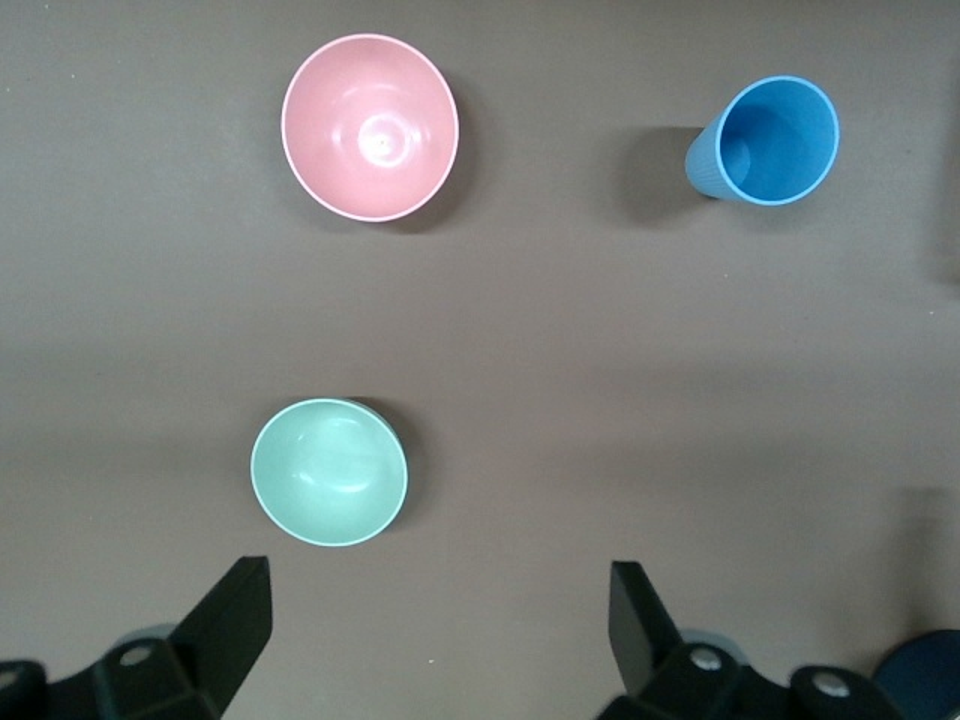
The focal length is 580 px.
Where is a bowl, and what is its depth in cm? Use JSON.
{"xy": [368, 123], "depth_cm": 47.8}
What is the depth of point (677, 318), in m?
0.52
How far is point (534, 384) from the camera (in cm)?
53.4
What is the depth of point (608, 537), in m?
0.56
